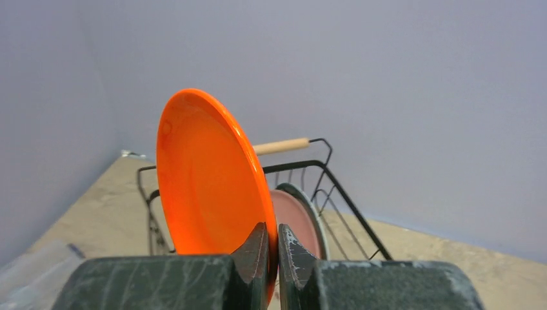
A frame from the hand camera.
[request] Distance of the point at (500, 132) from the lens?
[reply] approximately 45.6 centimetres
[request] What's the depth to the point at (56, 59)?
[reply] approximately 47.6 centimetres
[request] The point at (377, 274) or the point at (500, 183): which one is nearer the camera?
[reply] the point at (377, 274)
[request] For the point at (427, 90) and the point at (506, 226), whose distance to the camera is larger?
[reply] the point at (506, 226)
